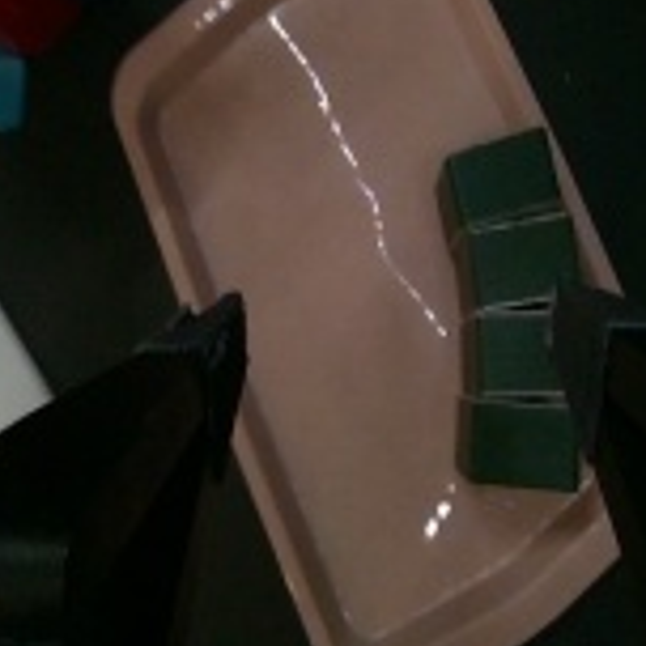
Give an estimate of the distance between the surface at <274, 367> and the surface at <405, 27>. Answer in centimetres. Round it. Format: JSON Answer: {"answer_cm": 11}
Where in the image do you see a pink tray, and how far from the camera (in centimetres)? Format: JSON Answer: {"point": [286, 206], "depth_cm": 26}
